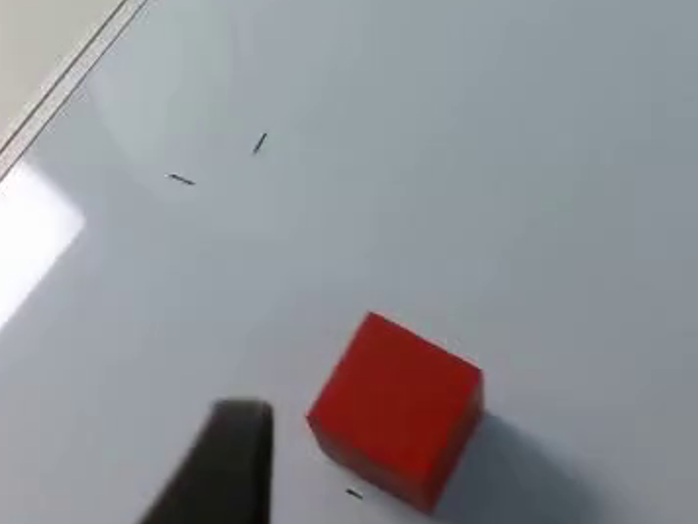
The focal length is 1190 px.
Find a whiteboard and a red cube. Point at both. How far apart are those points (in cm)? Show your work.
Whiteboard: pixel (602, 157), depth: about 53.7 cm
Red cube: pixel (397, 409), depth: about 43.8 cm
Offset in the image plane: about 13.6 cm
Depth offset = 53.7 - 43.8 = 9.9 cm
Straight-line distance = sqrt(offset in the image plane^2 + depth offset^2) = sqrt(13.6^2 + 9.9^2) = 16.8 cm
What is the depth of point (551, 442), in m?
0.476
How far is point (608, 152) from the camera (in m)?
0.538
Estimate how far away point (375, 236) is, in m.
0.534
